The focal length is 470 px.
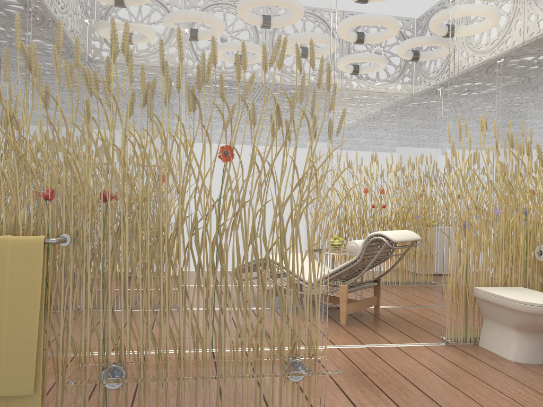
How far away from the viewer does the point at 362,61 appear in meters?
6.44

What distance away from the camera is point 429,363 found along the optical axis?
3.06 metres

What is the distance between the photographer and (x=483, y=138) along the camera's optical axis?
351 centimetres

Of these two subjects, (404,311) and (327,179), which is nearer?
(327,179)

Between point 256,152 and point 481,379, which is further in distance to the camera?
point 481,379

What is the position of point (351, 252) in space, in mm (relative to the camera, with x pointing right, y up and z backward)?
(678, -414, -3968)

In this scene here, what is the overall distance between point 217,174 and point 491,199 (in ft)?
8.10

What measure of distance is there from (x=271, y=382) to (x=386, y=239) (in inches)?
95.5

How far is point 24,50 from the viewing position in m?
1.78

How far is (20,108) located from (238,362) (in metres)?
1.28

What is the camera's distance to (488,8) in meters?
3.51

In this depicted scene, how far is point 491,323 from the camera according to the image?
3406 mm

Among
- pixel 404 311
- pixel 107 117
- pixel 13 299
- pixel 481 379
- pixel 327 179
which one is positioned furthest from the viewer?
pixel 404 311

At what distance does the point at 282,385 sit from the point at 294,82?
4.16 feet

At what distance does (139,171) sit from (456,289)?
8.54 ft

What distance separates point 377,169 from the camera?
19.7ft

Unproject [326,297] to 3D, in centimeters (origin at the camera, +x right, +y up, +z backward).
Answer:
(23, -40, -200)

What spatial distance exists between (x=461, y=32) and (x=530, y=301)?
1.96 m

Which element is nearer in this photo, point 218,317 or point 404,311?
point 218,317

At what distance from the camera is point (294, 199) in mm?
1973

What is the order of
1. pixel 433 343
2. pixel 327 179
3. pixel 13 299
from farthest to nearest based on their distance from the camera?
pixel 433 343, pixel 327 179, pixel 13 299

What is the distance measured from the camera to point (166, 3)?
1.88 meters

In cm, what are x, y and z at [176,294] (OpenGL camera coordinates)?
(-38, -37, -189)
